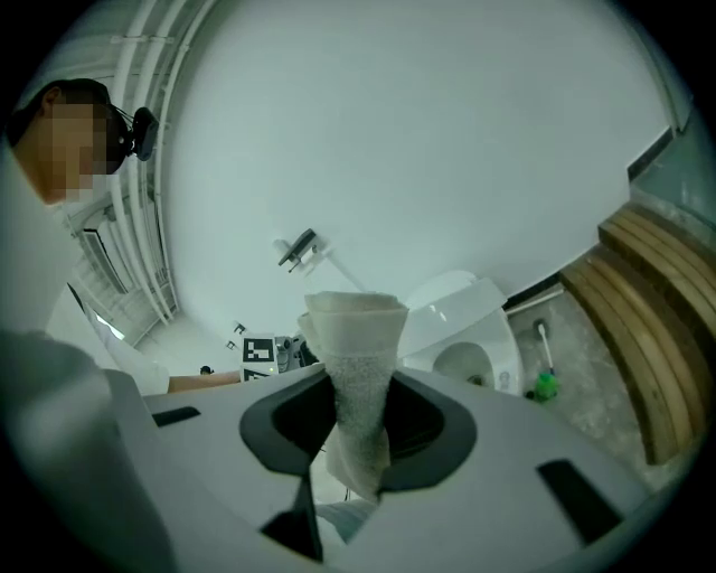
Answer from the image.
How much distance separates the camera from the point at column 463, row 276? 0.599 m
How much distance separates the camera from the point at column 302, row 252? 0.916 m
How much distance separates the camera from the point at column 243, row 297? 1.464 m
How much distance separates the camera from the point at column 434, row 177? 0.569 m
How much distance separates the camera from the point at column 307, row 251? 0.914 m
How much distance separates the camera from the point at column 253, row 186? 0.772 m
